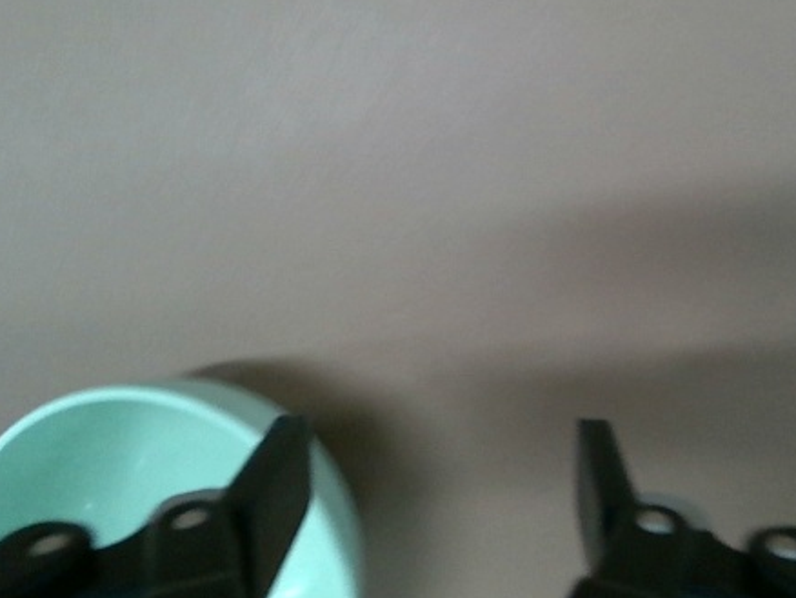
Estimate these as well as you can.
(1) What is the remaining forward travel for the fingers to reach the green bowl at column 99, row 457, in m? Number only.
Solution: 0.086
(2) tell me up or down in the wrist image to point at the green bowl at column 99, row 457
Solution: down
(3) Should the TCP slide left or right to align with the green bowl at column 99, row 457?
Solution: left
